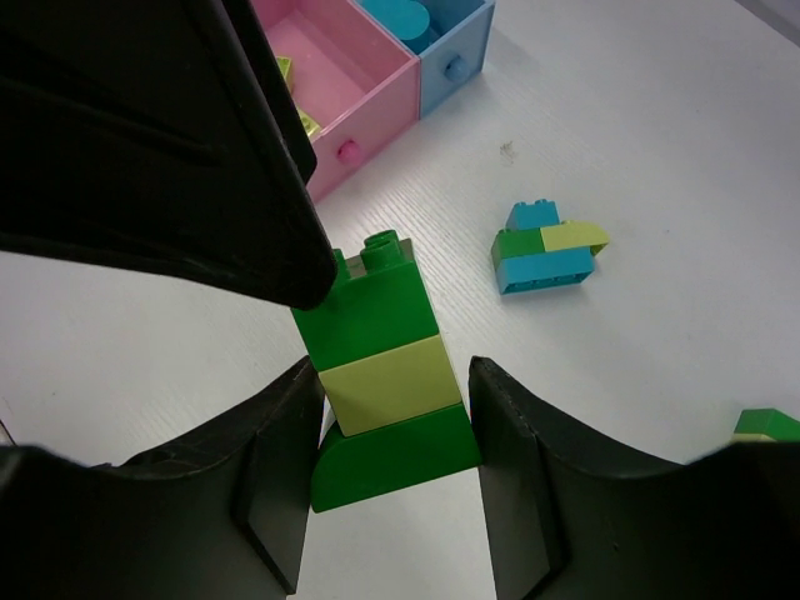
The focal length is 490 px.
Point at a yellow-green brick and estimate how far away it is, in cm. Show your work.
Pixel: (406, 381)
Edges: (331, 406), (450, 368)
Apparent size = √((450 - 331)² + (406 - 368)²) = 125 px
Real size ≈ 3.1 cm
Depth = focal length × real size / apparent size = 490 × 3.1 / 125 = 12.2 cm
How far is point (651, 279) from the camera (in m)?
0.374
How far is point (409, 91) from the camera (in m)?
0.371
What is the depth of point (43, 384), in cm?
37.2
